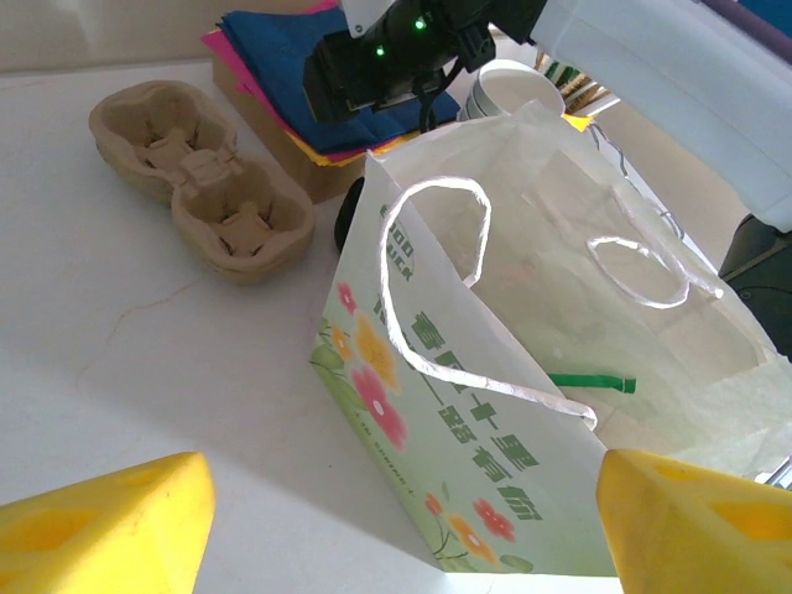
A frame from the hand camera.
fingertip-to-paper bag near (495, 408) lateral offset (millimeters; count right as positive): 41
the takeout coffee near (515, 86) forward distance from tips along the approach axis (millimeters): 425
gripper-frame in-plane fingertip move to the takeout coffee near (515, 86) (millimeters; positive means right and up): 106, 53
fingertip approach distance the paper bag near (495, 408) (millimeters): 102
